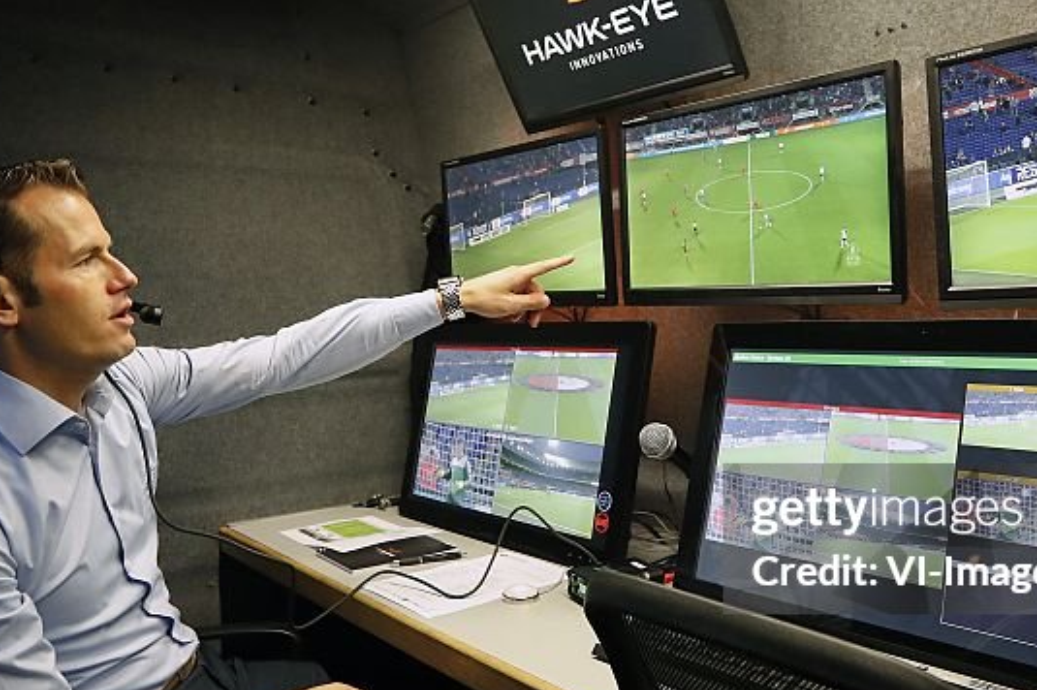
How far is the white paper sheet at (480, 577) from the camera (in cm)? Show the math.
Endpoints: (371, 595), (563, 566)
True size ≈ 36.5 cm
Size in the image = √((563 - 371)² + (595 - 566)²) = 194 px
Focal length ≈ 860 px
Distance from the camera = focal length × true size / size in the image = 860 × 36.5 / 194 = 161.8 cm
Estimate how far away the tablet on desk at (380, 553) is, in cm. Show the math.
Endpoints: (331, 562), (453, 545)
True size ≈ 26.3 cm
Size in the image = √((453 - 331)² + (562 - 545)²) = 123 px
Distance from the camera = focal length × true size / size in the image = 860 × 26.3 / 123 = 183.9 cm
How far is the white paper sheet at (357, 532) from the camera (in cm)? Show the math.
Endpoints: (298, 544), (433, 527)
True size ≈ 32.6 cm
Size in the image = √((433 - 298)² + (544 - 527)²) = 136 px
Distance from the camera = focal length × true size / size in the image = 860 × 32.6 / 136 = 206.1 cm
